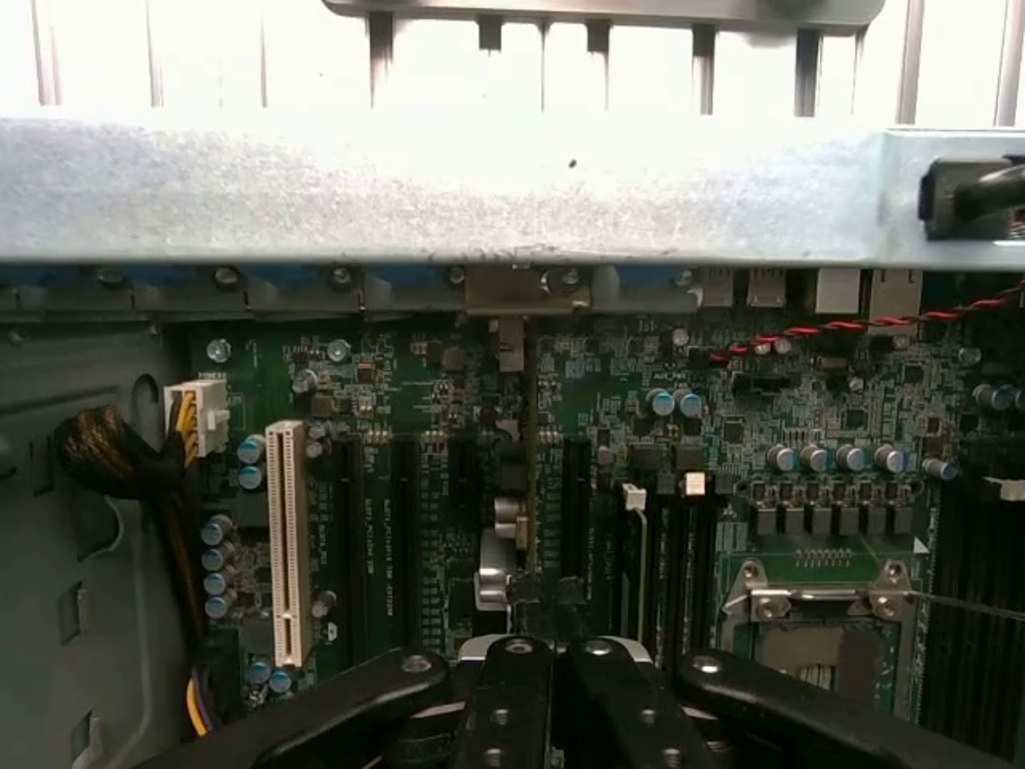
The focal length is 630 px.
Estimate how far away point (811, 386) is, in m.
0.231
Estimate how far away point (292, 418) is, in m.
0.225
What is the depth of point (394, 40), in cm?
22.8
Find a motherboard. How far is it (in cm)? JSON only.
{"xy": [433, 481], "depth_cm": 23.0}
